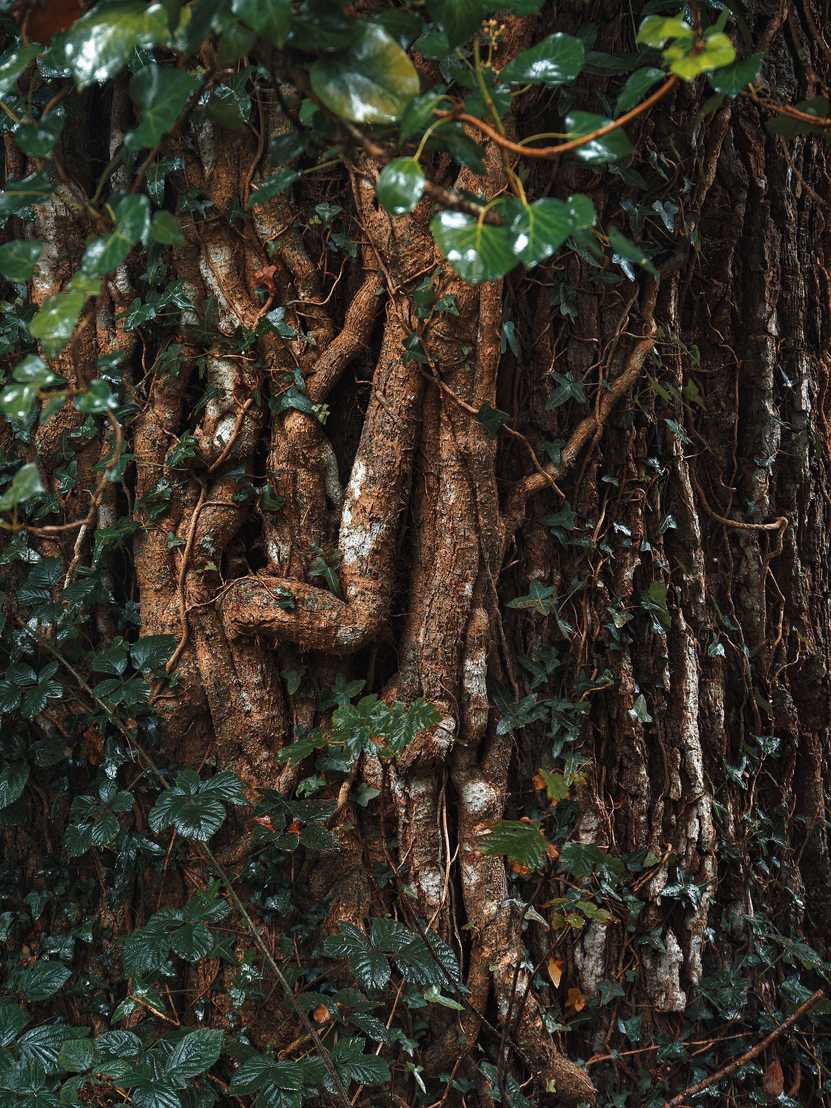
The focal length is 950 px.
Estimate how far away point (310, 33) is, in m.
0.709
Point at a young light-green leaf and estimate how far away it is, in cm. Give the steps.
Position in the image: (473, 246)
Endpoints: (432, 219), (512, 268)
Size in pixels = sqrt((512 - 432)^2 + (268 - 219)^2) = 94 px
Actual size: about 7.2 cm
Distance = focal length * actual size / size in pixels = 950 * 7.2 / 94 = 72.8 cm
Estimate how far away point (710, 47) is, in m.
0.724
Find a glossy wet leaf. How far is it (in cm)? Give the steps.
Position in the image: (366, 78)
Endpoints: (313, 87), (415, 70)
Size in pixels = sqrt((415 - 313)^2 + (87 - 70)^2) = 103 px
Actual size: about 7.8 cm
Distance = focal length * actual size / size in pixels = 950 * 7.8 / 103 = 71.9 cm
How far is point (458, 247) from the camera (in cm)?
73.2
